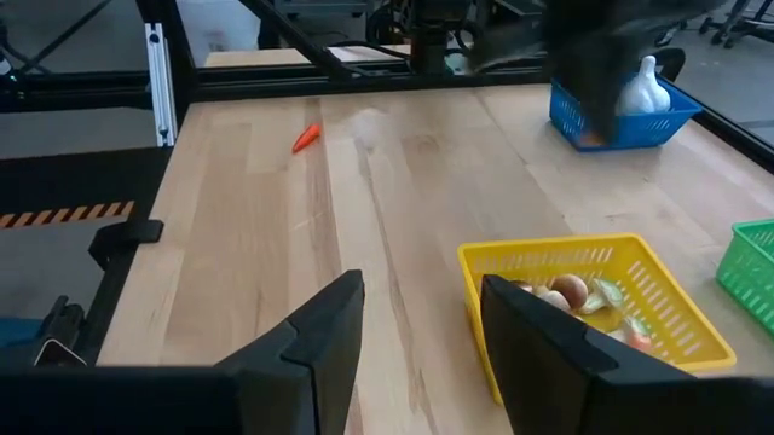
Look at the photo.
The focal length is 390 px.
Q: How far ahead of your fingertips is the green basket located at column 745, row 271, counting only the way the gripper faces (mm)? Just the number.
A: 192
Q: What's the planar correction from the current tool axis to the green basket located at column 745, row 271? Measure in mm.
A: right by 284, down by 96
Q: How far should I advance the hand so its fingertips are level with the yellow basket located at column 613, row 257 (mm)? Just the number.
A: 193
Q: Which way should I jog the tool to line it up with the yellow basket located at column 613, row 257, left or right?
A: right
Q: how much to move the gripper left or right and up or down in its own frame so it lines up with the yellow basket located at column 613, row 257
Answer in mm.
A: right by 172, down by 84
